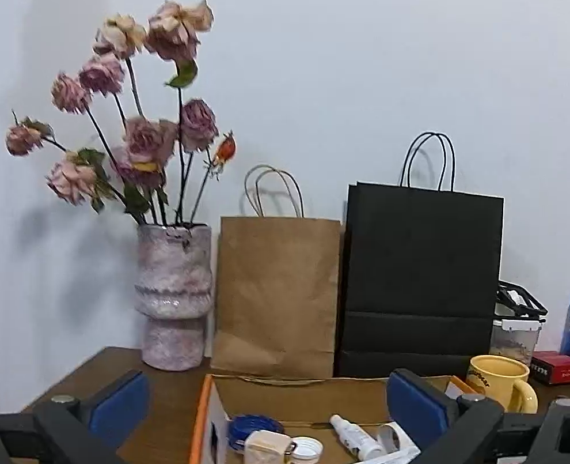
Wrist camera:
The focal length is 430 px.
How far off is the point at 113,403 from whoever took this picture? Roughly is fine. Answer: 11 cm
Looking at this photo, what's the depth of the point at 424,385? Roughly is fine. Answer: 12 cm
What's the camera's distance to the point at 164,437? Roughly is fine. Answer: 45 cm
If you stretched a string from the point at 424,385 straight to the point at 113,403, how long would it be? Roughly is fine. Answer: 9 cm
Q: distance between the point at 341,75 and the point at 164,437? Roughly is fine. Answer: 64 cm
